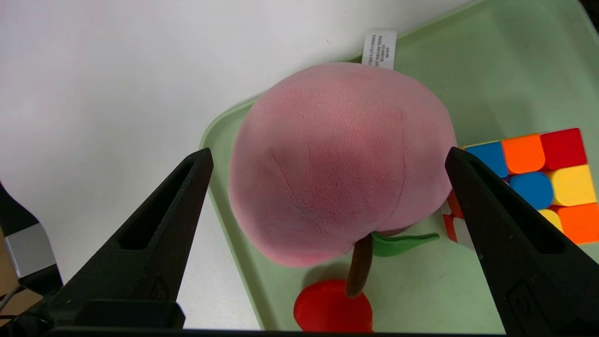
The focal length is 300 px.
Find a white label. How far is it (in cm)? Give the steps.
Position in the image: (380, 48)
Endpoints: (363, 45), (395, 50)
Span in pixels = sqrt((395 - 363)^2 + (50 - 45)^2) = 32 px
True span: about 2.1 cm
Distance from the camera = focal length * true span / span in pixels = 300 * 2.1 / 32 = 19.7 cm
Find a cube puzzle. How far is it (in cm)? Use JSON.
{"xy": [543, 182], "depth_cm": 14.6}
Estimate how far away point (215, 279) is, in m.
0.218
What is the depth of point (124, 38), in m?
0.235
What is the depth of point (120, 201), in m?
0.229
